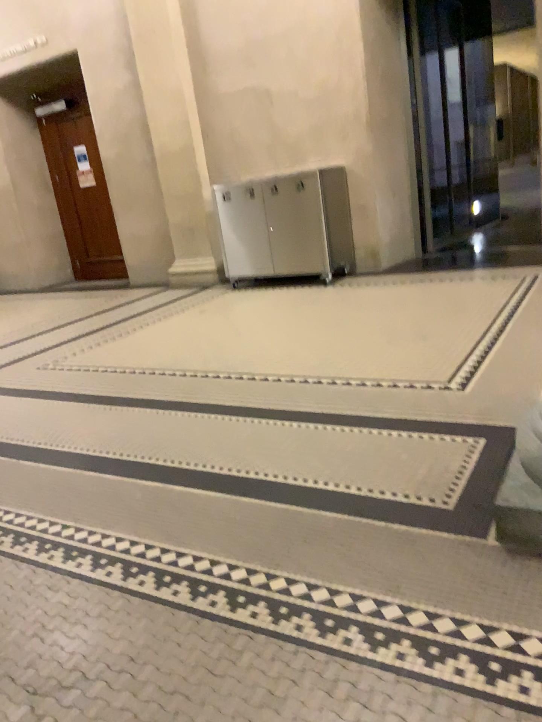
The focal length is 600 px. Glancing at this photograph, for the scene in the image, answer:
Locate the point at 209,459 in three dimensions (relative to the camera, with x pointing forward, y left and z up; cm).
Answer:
(235, 24, -42)

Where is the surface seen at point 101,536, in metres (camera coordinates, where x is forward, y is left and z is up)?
(1.94, 0.54, -0.59)

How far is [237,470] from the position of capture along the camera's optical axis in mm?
2225

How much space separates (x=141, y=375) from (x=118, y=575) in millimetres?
1966

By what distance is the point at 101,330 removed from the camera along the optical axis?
16.3 feet

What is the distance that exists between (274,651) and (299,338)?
8.61 feet

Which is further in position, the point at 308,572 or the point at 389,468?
the point at 389,468

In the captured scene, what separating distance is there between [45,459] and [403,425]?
152 centimetres

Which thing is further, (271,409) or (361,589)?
(271,409)

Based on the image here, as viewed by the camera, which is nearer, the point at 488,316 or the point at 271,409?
the point at 271,409

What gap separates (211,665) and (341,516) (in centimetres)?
65

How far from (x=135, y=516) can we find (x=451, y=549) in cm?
103

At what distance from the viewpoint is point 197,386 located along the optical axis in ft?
10.7

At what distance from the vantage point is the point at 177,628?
4.84 feet

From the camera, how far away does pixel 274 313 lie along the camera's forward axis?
15.5 ft

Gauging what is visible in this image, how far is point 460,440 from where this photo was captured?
2193 mm

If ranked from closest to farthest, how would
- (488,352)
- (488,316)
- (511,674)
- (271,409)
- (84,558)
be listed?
(511,674) → (84,558) → (271,409) → (488,352) → (488,316)

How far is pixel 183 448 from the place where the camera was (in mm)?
2486

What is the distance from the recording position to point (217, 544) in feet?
5.92

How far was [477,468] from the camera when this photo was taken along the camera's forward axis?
1.97 m

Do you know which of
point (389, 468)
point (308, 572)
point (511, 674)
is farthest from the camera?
point (389, 468)

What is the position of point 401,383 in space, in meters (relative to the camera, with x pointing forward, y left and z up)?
(2.84, -0.62, -0.14)

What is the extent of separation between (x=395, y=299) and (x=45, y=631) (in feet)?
12.0
